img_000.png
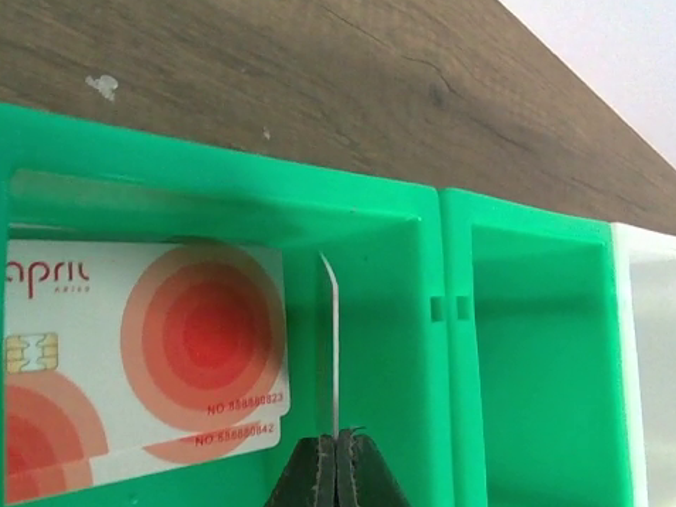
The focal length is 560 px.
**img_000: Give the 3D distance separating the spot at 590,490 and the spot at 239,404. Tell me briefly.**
Roughly 0.164 m.

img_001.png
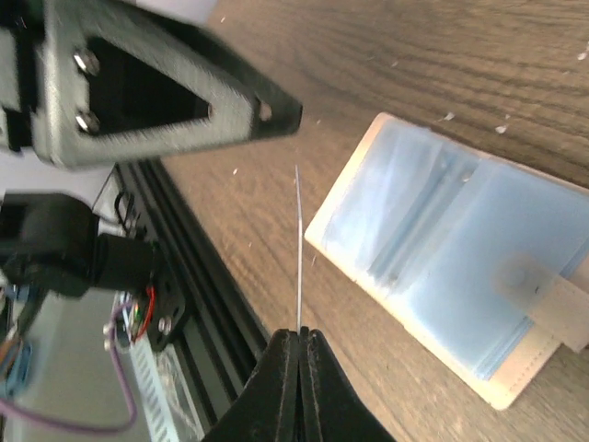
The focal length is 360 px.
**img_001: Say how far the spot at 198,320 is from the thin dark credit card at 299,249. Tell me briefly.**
Somewhere around 0.138 m.

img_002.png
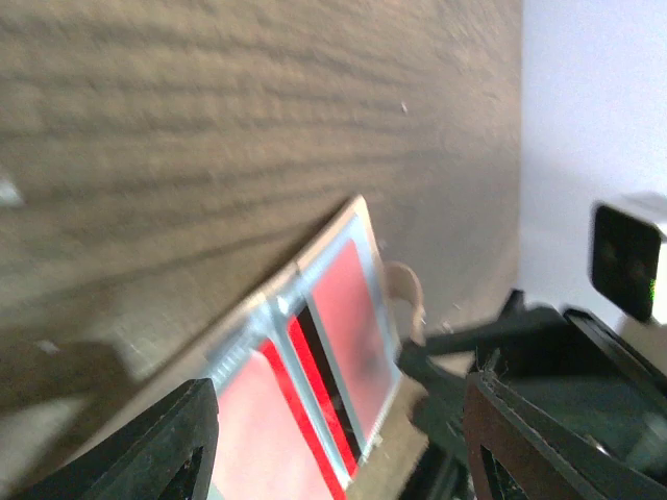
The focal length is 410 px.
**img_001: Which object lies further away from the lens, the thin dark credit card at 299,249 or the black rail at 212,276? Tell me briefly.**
The black rail is further.

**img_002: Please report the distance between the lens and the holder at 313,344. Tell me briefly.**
0.155 m from the camera.

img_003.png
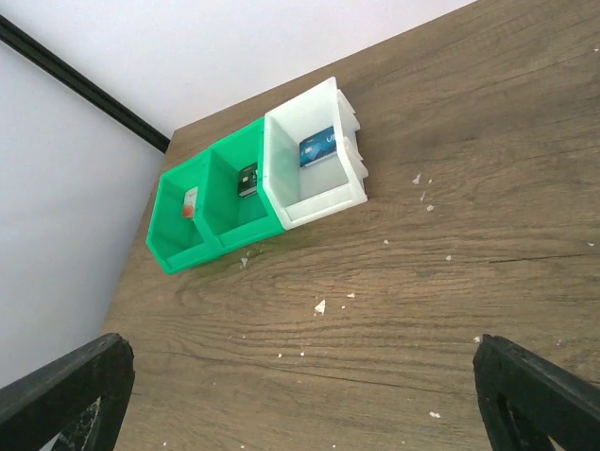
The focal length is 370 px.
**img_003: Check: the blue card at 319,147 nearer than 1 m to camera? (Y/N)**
Y

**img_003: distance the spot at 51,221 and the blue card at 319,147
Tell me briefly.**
roughly 0.562 m

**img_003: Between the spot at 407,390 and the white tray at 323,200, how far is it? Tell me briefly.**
I get 0.233 m.

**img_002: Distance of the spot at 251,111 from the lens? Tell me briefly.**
Roughly 0.125 m from the viewpoint.

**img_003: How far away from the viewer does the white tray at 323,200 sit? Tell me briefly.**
Its depth is about 0.465 m.

